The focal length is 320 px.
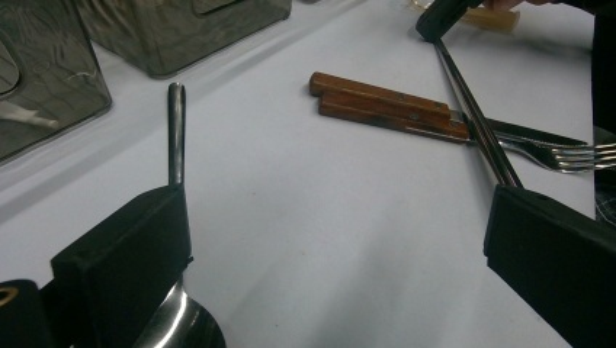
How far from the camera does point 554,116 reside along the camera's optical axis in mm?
247

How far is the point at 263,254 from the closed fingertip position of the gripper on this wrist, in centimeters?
4.8

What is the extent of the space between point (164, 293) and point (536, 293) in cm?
8.7

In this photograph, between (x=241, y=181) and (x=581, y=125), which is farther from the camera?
(x=581, y=125)

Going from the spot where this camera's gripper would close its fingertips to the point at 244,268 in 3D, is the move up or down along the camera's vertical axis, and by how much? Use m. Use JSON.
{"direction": "down", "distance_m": 0.033}

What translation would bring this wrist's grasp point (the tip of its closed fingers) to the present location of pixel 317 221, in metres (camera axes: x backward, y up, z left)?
(-0.041, -0.015, 0.005)

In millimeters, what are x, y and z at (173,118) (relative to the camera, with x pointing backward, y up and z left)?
(-185, 33, 79)

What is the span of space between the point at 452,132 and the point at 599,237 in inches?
5.91

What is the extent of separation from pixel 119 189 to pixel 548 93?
0.329 meters

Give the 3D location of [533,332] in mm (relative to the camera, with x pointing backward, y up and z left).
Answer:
(-133, -68, -96)

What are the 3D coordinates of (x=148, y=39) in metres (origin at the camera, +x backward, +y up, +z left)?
(-0.185, 0.080, 0.094)

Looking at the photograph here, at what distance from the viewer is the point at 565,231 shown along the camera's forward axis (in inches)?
2.54

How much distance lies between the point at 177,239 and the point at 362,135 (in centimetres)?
14.4

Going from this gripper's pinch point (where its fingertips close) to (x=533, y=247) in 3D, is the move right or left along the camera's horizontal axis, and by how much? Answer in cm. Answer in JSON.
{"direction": "right", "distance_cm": 4.2}

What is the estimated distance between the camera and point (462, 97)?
24.1 centimetres

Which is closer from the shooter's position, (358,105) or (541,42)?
(358,105)

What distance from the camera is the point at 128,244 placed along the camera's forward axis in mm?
62

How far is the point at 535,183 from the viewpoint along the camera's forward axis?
19.4 centimetres

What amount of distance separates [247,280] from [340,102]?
0.124 meters

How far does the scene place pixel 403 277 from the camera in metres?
0.142

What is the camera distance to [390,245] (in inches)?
5.96

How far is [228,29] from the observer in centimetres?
22.9

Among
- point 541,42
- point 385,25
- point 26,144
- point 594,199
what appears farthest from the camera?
point 541,42

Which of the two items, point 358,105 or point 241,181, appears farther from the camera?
point 358,105

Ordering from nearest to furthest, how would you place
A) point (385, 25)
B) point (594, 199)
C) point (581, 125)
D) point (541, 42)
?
point (594, 199) → point (581, 125) → point (385, 25) → point (541, 42)

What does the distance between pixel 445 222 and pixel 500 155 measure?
6.7cm

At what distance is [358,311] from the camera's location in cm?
12.9
